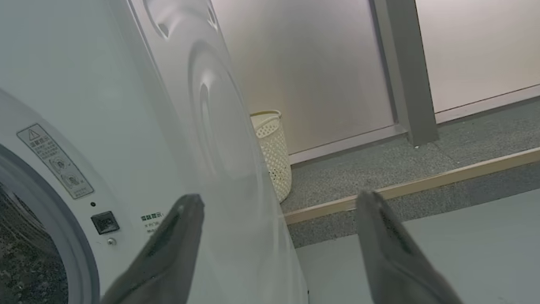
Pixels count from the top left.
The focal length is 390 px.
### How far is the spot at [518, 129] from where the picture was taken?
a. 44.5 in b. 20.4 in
a. 44.5 in

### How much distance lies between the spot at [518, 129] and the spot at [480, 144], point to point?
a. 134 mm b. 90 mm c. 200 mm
a. 134 mm

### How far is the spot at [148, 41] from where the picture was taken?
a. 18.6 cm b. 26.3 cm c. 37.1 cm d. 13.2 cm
c. 37.1 cm

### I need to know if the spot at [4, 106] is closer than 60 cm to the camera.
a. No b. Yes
b. Yes

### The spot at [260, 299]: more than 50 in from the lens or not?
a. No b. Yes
a. No

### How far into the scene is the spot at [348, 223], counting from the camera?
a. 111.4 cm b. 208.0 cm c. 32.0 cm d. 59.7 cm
a. 111.4 cm

